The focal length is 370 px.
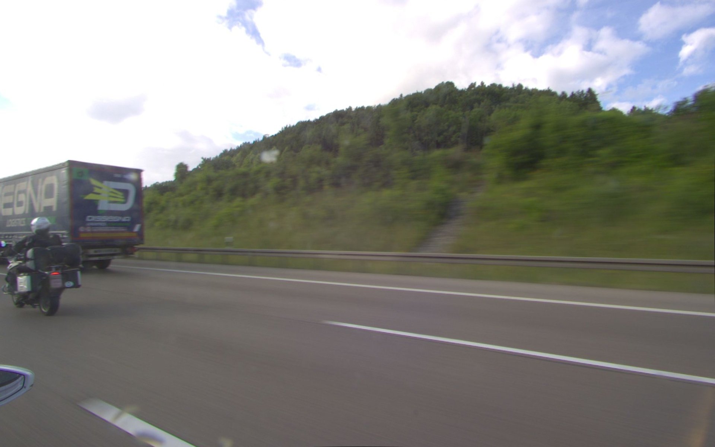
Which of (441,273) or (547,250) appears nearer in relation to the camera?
(441,273)

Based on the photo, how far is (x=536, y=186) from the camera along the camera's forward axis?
21.8 m

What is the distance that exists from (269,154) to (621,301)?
35.4m

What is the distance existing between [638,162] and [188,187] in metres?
41.2

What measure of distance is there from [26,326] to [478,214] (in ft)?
60.4

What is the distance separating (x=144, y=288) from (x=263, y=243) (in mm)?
12152

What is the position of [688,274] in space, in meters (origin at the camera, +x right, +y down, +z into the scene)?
(8.33, 1.06, 9.22)

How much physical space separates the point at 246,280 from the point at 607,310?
9.76 metres

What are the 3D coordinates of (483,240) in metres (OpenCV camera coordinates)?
(5.95, 0.45, 17.38)

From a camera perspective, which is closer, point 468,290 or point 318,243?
point 468,290

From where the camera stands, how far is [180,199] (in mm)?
38375

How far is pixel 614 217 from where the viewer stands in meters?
16.0

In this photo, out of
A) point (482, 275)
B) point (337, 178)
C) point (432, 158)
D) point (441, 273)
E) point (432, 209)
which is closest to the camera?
point (482, 275)

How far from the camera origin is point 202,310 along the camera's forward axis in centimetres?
723

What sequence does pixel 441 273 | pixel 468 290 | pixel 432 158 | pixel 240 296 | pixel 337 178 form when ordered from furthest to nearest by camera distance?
pixel 337 178 > pixel 432 158 > pixel 441 273 > pixel 468 290 > pixel 240 296

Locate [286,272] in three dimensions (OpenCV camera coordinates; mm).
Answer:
(-2750, 1576, 14107)

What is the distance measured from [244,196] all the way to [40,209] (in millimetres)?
22242

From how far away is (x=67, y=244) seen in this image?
6.02 metres

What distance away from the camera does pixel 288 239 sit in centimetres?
2213

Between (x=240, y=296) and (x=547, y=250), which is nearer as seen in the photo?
(x=240, y=296)

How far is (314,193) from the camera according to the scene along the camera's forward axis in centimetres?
3228

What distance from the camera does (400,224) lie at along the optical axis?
21.5m

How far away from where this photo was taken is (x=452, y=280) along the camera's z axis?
37.5 ft
